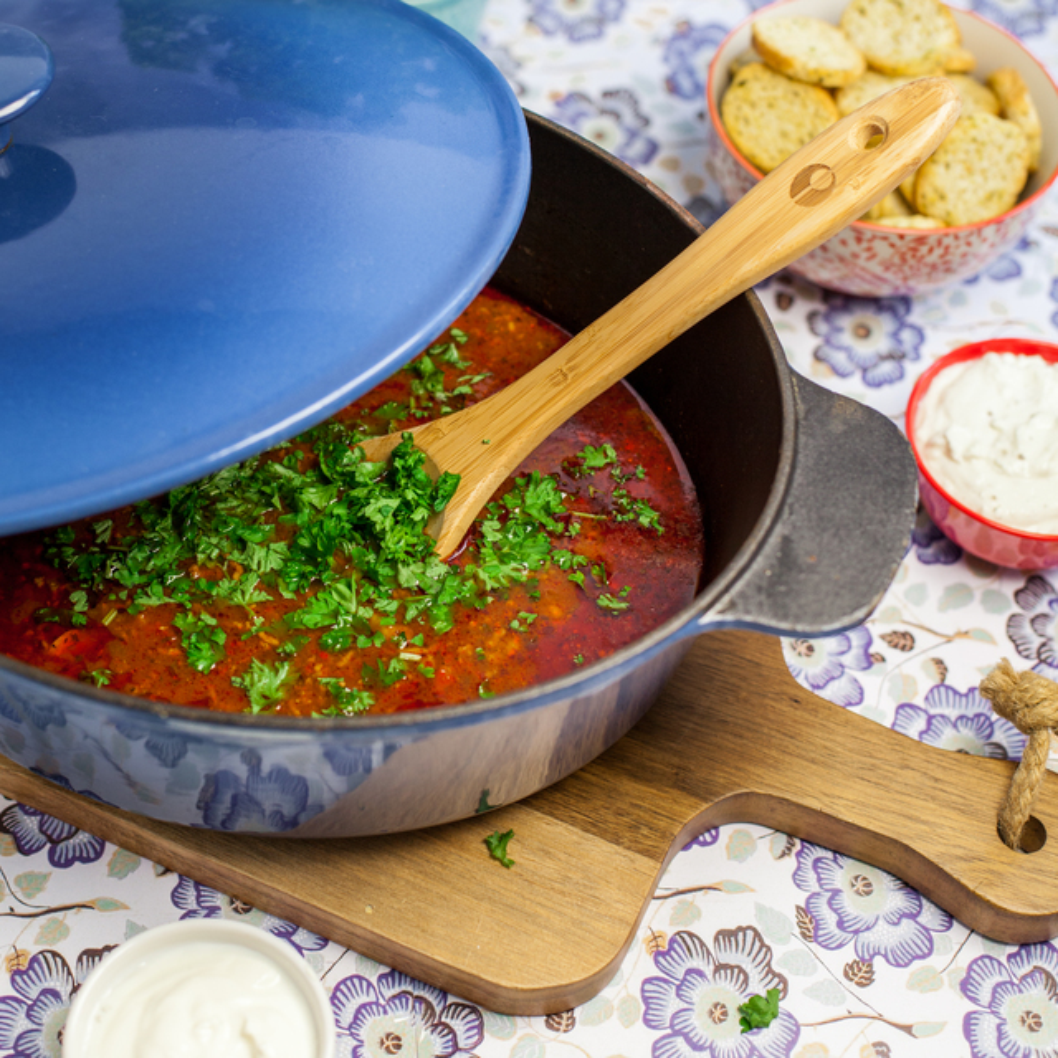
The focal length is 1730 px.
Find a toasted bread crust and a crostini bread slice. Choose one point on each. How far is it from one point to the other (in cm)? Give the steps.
Toasted bread crust: at (774, 114), depth: about 70.0 cm
Crostini bread slice: at (974, 171), depth: about 68.4 cm
Gap in the image plane: about 8.1 cm
Depth gap = 70.0 - 68.4 = 1.6 cm
Total distance = sqrt(gap in the image plane^2 + depth gap^2) = sqrt(8.1^2 + 1.6^2) = 8.3 cm
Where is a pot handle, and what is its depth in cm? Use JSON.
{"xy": [829, 524], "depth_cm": 49.7}
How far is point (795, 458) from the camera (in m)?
0.507
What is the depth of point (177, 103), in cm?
48.4
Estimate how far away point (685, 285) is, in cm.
54.6
